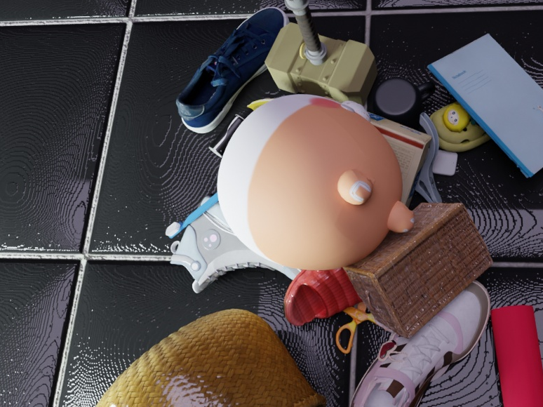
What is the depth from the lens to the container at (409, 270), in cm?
98.2
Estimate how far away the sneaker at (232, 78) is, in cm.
120.9
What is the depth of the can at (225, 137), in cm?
120.2
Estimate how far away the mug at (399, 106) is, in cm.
114.9
